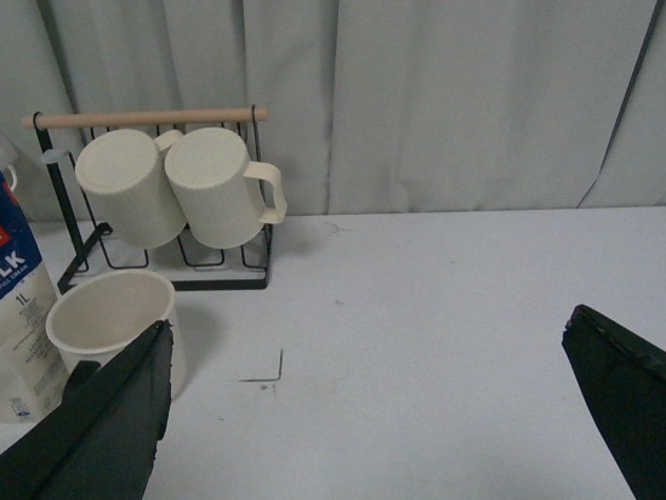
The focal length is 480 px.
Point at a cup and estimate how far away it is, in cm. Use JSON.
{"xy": [214, 175], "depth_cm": 41.8}
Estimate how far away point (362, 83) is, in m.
0.52
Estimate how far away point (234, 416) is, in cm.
38.1
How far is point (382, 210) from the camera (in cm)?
64.2
